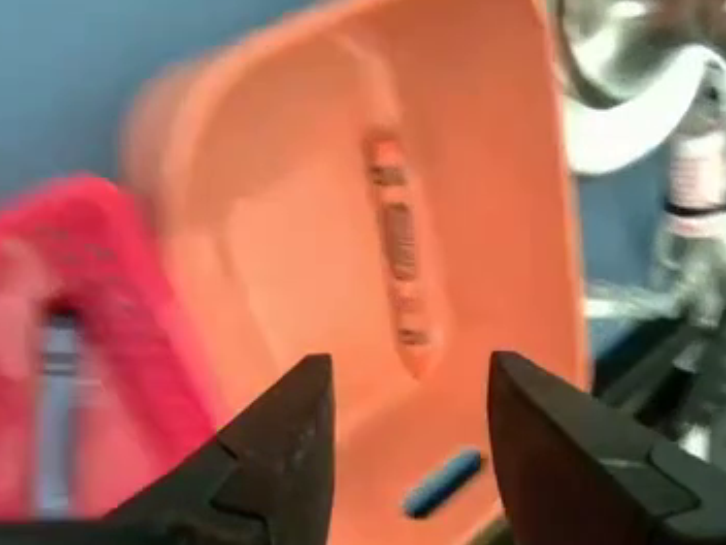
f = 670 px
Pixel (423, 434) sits 23.6 centimetres from the camera.
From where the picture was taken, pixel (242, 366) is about 20.4 centimetres away.
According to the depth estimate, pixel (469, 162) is 20.5 centimetres from the camera.
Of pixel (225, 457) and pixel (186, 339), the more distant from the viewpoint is pixel (186, 339).
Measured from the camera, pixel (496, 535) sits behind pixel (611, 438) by 23.7 centimetres.
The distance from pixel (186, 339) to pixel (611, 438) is 8.4 centimetres.
